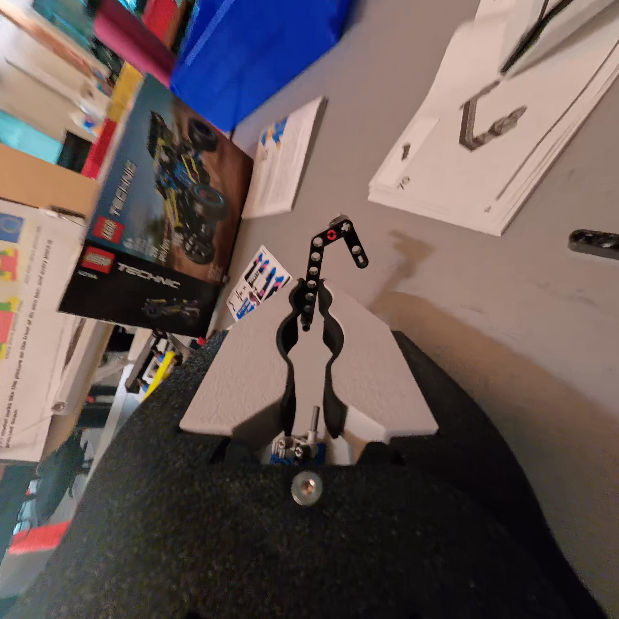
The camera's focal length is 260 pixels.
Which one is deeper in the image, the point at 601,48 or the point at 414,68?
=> The point at 414,68.
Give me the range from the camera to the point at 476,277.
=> The depth is 5.7 inches.
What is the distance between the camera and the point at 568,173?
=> Roughly 5.1 inches.
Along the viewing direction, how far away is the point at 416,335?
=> The camera is 6.2 inches from the point at 416,335.
